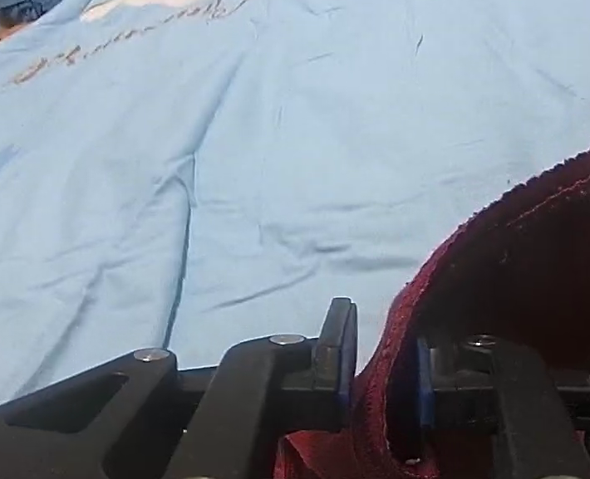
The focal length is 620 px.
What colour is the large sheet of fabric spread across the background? The large sheet of fabric is light blue.
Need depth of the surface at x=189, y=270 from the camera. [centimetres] 35.4
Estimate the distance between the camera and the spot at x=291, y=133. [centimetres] 43.8
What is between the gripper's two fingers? A piece of dark red fabric is between the gripper's two fingers.
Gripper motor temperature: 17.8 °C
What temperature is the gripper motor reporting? The gripper motor is reporting 17.8 °C.
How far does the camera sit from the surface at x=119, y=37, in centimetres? 87.6
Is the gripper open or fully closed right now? The gripper is partly open, with a gap between its fingers.
